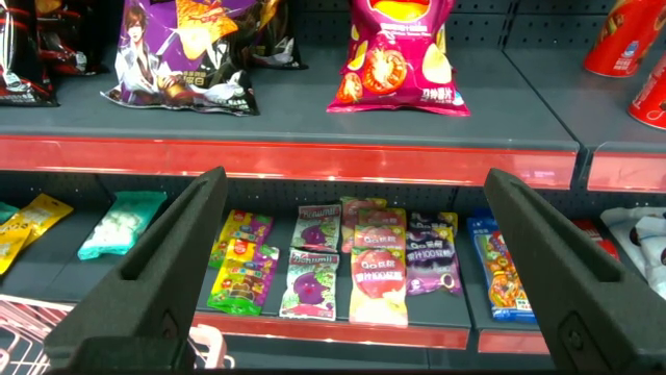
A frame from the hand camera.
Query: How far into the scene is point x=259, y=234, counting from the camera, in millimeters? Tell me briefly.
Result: Point x=259, y=234 sits 799 millimeters from the camera.
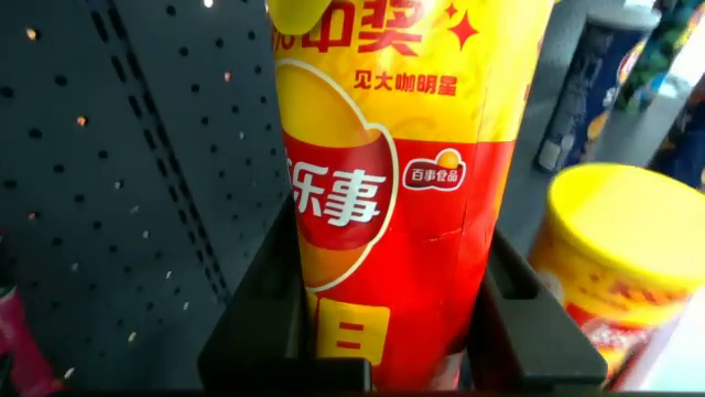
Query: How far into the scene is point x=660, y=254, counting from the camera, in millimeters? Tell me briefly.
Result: Point x=660, y=254 sits 146 millimeters from the camera.
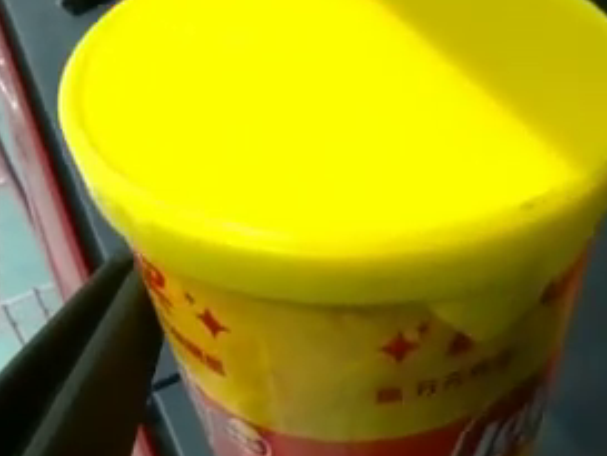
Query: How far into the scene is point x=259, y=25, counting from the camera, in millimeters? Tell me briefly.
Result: Point x=259, y=25 sits 93 millimeters from the camera.
